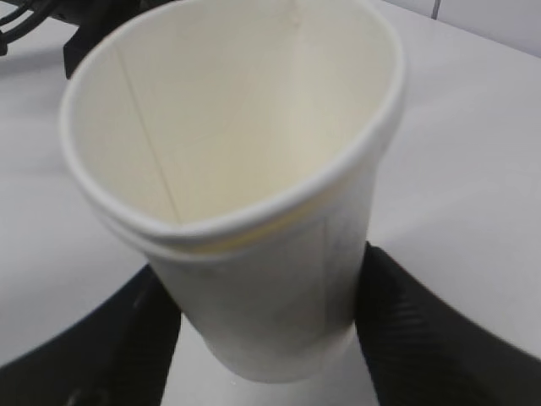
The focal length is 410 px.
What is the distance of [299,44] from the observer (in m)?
0.109

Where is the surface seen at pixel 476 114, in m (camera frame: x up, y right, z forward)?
(0.057, 0.158, 0.324)

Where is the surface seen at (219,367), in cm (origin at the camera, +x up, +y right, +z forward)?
(-7.5, -2.2, 17.4)

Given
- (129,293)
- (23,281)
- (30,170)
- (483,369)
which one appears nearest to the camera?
(483,369)

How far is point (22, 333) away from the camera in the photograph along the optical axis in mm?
190

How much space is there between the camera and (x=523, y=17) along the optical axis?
15.38 inches

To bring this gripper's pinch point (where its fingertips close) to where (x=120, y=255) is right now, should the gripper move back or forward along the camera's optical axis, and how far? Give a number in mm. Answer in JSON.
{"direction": "forward", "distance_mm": 103}

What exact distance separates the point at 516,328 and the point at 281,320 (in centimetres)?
14.0

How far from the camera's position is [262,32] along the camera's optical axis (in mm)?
110

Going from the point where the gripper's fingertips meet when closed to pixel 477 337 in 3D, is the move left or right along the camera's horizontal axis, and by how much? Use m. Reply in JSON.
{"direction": "right", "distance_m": 0.038}

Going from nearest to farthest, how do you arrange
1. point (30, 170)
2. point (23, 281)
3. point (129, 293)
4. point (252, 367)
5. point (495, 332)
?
1. point (129, 293)
2. point (252, 367)
3. point (495, 332)
4. point (23, 281)
5. point (30, 170)

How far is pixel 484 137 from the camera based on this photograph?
0.979 feet

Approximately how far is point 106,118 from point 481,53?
0.413 m

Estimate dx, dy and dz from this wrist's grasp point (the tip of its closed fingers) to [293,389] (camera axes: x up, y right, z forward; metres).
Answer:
(-0.055, 0.010, 0.044)

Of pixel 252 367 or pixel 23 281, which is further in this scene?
pixel 23 281

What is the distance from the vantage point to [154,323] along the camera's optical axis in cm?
9.3

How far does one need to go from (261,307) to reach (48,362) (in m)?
0.039

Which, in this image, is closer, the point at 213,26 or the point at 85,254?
the point at 213,26

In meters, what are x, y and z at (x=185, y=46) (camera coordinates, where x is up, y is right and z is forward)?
(0.036, -0.022, 0.107)

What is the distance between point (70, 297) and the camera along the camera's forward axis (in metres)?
0.205

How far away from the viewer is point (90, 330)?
0.256 feet

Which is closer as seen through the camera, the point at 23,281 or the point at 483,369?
the point at 483,369

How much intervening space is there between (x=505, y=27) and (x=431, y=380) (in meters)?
0.438

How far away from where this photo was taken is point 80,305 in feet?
0.659

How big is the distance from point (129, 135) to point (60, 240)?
0.543 ft

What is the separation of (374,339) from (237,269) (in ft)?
0.166

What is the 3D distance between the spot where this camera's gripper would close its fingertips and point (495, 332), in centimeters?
12.1
